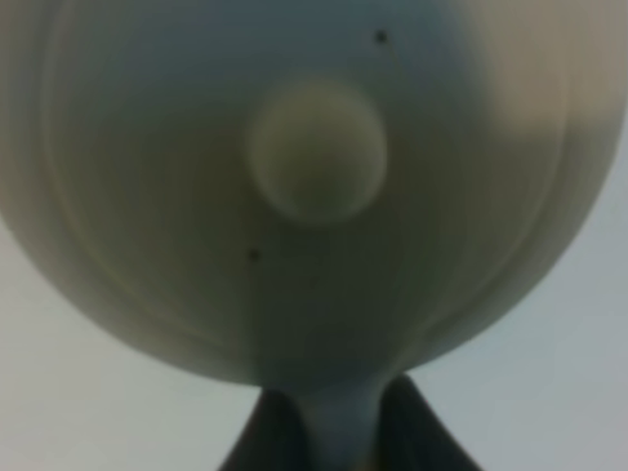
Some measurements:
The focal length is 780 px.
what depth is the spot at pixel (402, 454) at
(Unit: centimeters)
9.4
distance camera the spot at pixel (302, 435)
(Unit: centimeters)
10.2
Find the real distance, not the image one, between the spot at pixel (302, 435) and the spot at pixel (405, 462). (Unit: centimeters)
1.6
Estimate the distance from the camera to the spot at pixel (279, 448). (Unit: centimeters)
9.5
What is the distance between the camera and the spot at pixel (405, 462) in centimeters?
9.2
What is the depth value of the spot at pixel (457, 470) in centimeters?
9.0
